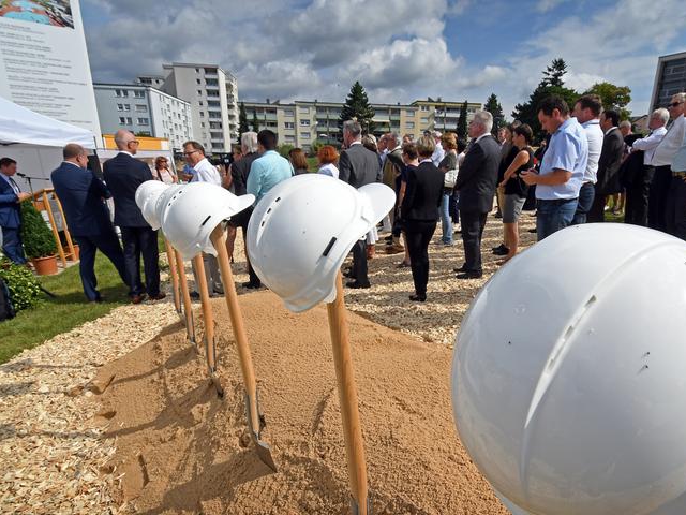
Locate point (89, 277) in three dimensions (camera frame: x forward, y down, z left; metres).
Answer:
(6.92, 0.33, 4.11)

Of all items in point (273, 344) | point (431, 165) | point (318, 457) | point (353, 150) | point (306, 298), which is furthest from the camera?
point (353, 150)

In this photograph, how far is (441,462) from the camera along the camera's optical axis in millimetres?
2163

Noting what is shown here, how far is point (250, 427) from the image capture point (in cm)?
274

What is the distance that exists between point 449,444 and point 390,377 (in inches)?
34.9

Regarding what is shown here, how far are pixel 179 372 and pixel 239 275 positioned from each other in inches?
144

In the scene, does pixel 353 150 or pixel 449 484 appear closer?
pixel 449 484

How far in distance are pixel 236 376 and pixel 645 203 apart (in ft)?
23.6

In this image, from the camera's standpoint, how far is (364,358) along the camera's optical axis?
3.53m

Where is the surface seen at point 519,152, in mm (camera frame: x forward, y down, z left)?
(6111, -1726, -2927)

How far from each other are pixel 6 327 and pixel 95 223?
1.82m

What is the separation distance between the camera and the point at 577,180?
4.20 metres

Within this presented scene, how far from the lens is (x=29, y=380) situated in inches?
180

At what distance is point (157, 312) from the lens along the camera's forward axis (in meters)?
6.34

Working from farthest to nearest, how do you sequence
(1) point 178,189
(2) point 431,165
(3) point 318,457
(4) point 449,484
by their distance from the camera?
(2) point 431,165
(1) point 178,189
(3) point 318,457
(4) point 449,484

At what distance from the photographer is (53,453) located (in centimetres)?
341

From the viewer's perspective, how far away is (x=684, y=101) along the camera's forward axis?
458 centimetres

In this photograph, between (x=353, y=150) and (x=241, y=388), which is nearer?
(x=241, y=388)

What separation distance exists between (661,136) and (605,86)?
56296 millimetres

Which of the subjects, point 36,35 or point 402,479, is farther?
point 36,35

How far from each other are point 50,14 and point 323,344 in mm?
14704

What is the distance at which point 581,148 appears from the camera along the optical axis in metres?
4.05

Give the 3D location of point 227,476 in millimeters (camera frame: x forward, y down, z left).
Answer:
(2553, 1386, 710)
